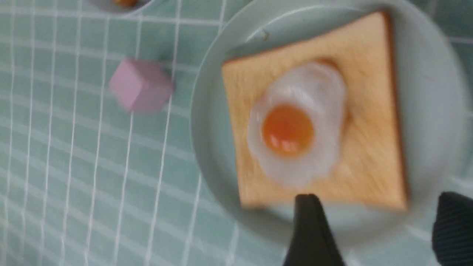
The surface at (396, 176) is 2 centimetres above the tabletop.
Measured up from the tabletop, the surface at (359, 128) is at 2 centimetres.
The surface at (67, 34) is 0 centimetres above the tabletop.
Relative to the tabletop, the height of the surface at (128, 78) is 3 centimetres.
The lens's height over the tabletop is 22 centimetres.
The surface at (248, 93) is 2 centimetres above the tabletop.
